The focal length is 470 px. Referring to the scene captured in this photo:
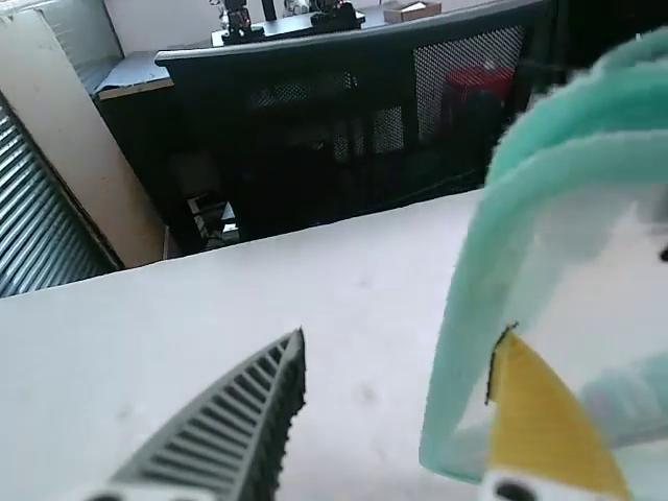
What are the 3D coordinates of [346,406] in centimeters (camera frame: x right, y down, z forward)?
(0.8, 11.0, 33.3)

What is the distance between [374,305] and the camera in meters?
0.415

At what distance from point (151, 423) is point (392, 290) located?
223 mm

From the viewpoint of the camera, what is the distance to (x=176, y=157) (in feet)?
5.143

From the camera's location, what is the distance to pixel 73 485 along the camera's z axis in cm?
31.5

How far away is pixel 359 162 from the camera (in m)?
0.663

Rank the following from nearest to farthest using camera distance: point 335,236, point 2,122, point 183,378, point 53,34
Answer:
point 183,378
point 335,236
point 2,122
point 53,34

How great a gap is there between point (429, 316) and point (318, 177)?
1.114 ft

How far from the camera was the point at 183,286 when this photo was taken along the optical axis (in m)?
0.486

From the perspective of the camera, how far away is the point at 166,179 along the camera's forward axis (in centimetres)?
156.2

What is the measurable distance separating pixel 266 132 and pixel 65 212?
2.130 ft

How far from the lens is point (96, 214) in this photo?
104.4 cm

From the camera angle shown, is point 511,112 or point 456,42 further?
point 511,112

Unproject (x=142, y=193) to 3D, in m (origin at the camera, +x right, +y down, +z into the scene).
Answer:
(-0.561, -0.168, 1.384)

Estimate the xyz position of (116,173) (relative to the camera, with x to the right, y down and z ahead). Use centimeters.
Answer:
(-56.7, -20.1, 123.1)

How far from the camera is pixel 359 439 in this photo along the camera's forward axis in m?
0.309

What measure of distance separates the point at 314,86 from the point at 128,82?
3.438 feet

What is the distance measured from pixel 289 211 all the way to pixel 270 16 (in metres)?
0.951

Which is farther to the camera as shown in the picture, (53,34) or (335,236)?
(53,34)

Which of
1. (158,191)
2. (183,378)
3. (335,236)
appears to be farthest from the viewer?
(158,191)

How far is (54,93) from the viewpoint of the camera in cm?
103.0

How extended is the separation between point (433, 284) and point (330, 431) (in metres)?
0.168

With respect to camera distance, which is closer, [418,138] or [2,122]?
[418,138]
